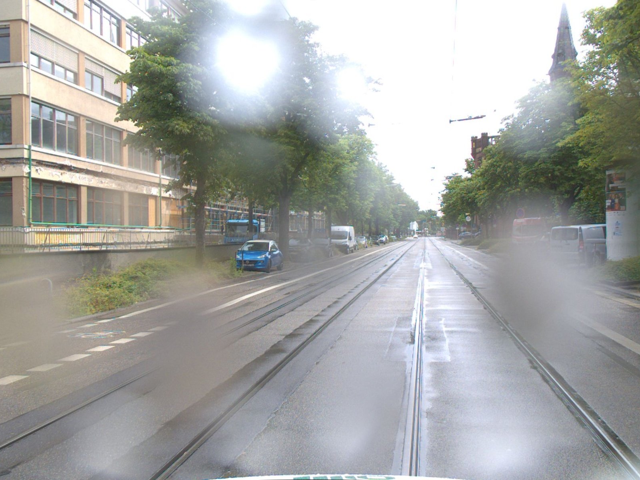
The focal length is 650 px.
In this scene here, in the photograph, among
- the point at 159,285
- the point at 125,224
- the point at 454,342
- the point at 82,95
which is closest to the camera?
the point at 454,342

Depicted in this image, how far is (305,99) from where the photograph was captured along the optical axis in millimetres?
34615

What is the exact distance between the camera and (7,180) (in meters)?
34.8

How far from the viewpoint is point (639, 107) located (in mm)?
22633

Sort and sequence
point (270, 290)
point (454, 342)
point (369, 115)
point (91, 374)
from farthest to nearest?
1. point (369, 115)
2. point (270, 290)
3. point (454, 342)
4. point (91, 374)

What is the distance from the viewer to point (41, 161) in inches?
1410

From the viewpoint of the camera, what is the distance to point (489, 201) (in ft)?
220

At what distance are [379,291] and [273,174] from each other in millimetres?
15733

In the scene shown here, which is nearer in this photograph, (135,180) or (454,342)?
(454,342)

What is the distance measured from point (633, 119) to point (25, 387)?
2155 centimetres

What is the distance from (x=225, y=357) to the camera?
27.5 feet

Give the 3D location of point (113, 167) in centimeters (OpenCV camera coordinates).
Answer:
(-1417, -479, 4417)

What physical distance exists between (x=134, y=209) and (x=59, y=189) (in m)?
7.76

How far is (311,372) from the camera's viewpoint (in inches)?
286

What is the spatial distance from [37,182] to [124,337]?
1126 inches

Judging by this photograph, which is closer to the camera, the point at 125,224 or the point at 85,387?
the point at 85,387

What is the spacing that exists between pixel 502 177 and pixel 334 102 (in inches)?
1536

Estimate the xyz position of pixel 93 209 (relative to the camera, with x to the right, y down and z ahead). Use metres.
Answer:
(-14.80, -1.89, 41.97)

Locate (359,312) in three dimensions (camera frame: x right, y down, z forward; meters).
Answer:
(0.78, 1.38, 12.97)

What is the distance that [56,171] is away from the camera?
37.6m

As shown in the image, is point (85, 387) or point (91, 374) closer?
point (85, 387)

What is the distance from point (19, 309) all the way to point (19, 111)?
2431cm

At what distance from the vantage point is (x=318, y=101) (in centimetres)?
3369
